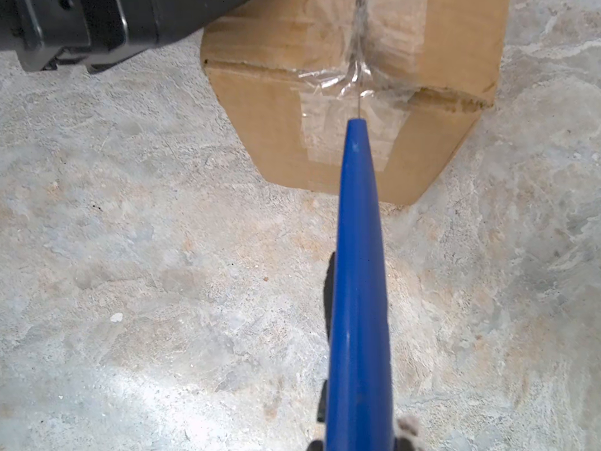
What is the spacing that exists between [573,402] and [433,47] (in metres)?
0.279

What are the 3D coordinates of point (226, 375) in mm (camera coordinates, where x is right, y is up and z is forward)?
(-54, -109, 295)

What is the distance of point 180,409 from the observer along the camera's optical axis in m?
0.294

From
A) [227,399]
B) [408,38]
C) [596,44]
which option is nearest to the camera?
[408,38]

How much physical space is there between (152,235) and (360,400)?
28.4 centimetres

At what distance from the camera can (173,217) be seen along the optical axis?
1.058 feet

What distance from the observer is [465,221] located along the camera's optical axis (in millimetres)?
299

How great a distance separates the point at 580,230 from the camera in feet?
0.944

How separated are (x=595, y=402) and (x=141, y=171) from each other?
405 millimetres

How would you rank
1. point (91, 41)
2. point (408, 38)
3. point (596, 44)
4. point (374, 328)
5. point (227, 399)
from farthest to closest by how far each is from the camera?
point (596, 44)
point (227, 399)
point (408, 38)
point (91, 41)
point (374, 328)

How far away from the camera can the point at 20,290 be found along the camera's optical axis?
0.323 metres

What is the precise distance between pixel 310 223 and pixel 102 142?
0.598ft

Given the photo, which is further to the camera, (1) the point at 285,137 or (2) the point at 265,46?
(1) the point at 285,137

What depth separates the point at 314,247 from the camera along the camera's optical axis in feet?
1.007

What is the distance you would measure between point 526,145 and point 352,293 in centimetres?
30.5

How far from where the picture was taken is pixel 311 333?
0.967ft

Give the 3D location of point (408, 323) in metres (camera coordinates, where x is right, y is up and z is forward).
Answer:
(0.087, -0.074, 0.288)

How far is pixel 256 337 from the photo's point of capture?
0.978 ft

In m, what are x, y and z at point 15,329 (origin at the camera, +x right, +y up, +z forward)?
(-0.215, -0.075, 0.318)

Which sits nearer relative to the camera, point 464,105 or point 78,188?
point 464,105

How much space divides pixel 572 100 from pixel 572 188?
0.075 metres

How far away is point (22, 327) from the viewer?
318 mm

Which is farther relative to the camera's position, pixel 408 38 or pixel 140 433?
pixel 140 433
